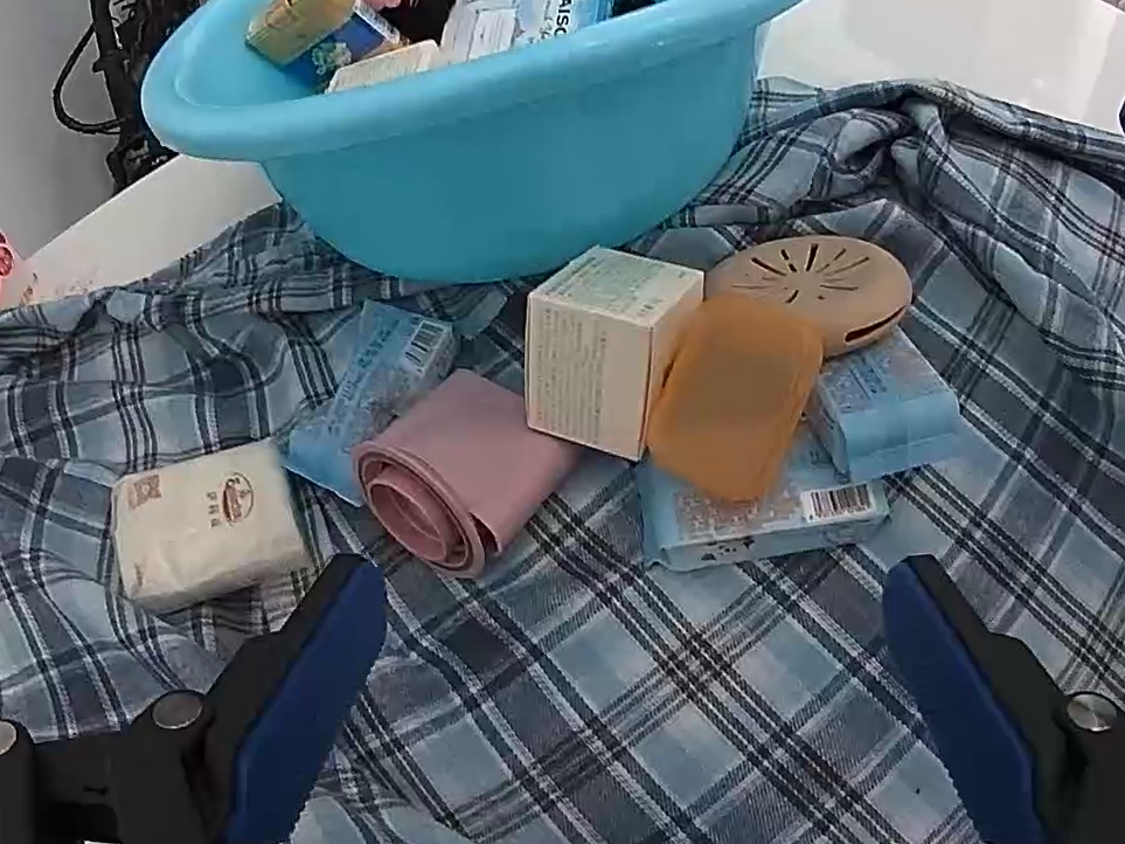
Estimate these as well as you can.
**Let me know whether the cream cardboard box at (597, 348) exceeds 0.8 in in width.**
yes

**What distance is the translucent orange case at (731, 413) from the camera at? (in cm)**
21.3 cm

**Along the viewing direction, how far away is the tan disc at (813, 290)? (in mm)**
250 mm

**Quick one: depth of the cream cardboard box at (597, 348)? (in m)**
0.220 m

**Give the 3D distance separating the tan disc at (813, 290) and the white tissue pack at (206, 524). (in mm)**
237 mm

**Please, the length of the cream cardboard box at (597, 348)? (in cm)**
6.8 cm

